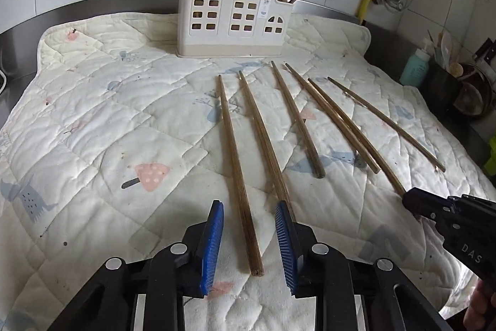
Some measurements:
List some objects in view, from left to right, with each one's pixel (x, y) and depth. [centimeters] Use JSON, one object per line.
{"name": "wooden chopstick", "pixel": [255, 261], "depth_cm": 11.8}
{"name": "wooden chopstick", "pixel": [281, 190], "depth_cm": 16.0}
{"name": "wooden chopstick", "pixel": [313, 156], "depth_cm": 19.1}
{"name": "wooden chopstick", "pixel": [344, 129], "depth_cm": 23.0}
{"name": "wooden chopstick", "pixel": [393, 179], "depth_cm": 18.9}
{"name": "teal pump bottle", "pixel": [416, 68], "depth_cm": 43.1}

